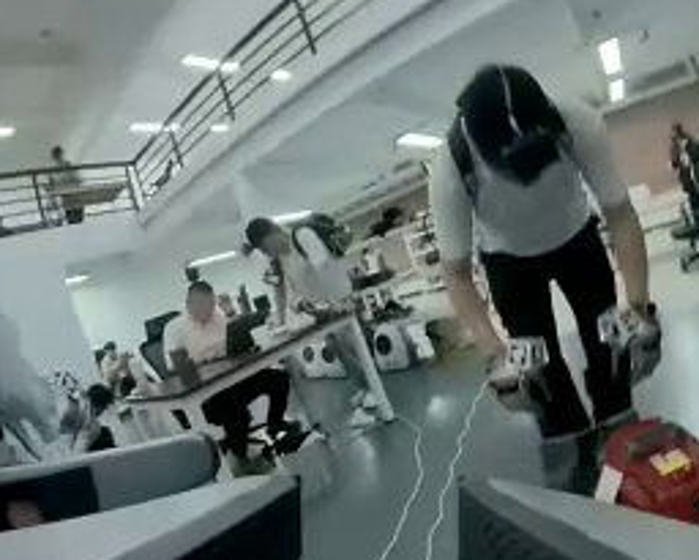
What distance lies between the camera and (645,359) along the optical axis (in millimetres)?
857

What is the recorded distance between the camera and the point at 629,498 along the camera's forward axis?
2.191 feet

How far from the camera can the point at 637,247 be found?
951 mm

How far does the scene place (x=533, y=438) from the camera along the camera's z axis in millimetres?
1735
